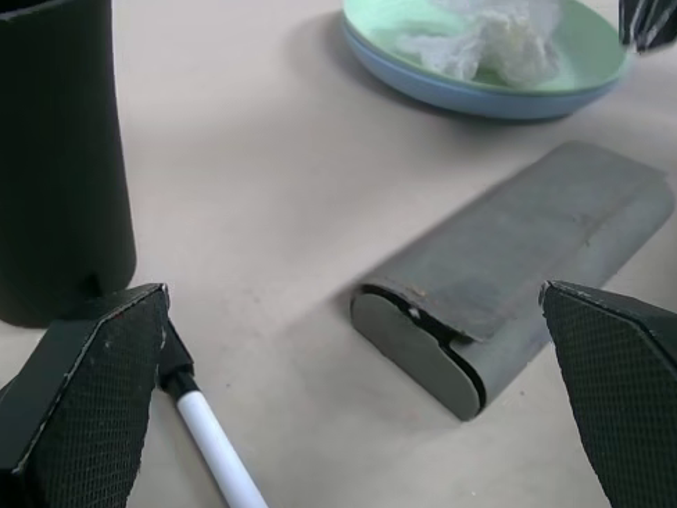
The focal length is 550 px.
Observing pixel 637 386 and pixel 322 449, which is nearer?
pixel 637 386

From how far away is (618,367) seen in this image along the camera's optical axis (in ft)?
0.264

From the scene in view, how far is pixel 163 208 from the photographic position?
0.804ft

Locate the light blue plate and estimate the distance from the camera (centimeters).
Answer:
(475, 99), 30.3 centimeters

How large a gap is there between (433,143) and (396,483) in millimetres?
193

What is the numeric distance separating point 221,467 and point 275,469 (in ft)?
0.079

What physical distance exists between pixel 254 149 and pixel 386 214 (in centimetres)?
7.9

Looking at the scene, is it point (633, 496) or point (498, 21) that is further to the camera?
point (498, 21)

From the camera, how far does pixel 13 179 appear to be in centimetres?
14.2

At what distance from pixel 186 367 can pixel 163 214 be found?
0.096 metres

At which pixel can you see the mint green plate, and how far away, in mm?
(379, 17), 380 mm

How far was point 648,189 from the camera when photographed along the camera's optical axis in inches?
10.15

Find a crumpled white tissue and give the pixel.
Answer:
(489,22)

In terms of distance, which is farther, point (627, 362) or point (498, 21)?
point (498, 21)

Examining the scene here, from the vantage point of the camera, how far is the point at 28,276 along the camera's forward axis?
16.7 cm

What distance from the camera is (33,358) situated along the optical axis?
0.220 ft

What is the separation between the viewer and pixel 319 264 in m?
0.235

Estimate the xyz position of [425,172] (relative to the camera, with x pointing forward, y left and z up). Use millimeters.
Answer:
(290, -45, 42)

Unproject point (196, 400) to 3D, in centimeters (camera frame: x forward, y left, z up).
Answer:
(16.4, 4.3, -4.5)

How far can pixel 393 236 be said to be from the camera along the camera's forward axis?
9.99 inches
